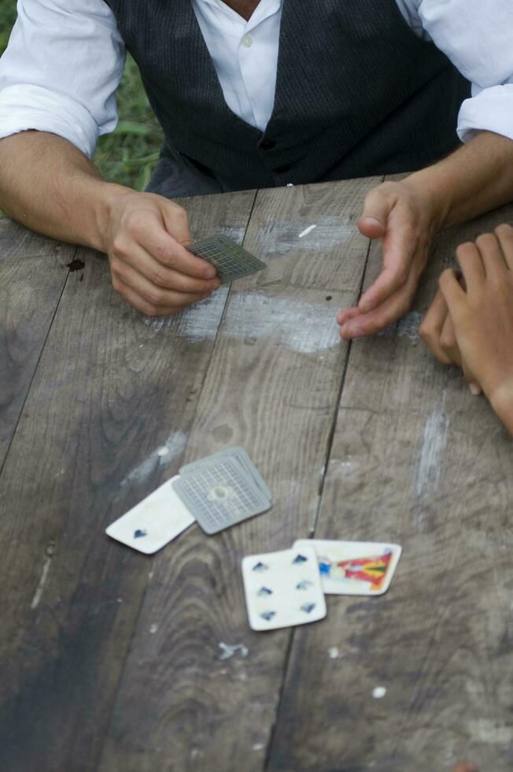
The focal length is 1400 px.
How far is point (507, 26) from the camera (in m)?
1.330
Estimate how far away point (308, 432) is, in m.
1.151
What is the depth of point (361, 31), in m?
1.422
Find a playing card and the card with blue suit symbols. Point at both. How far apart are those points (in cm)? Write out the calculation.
Playing card: pixel (354, 565), depth ≈ 104.4 cm
Card with blue suit symbols: pixel (282, 588), depth ≈ 103.3 cm
Gap in the image plane ≈ 5.6 cm
Depth gap = 104.4 - 103.3 = 1.1 cm
Distance = √(gap in the image plane² + depth gap²) = √(5.6² + 1.1²) = 5.7 cm
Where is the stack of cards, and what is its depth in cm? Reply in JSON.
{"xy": [196, 501], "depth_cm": 111.3}
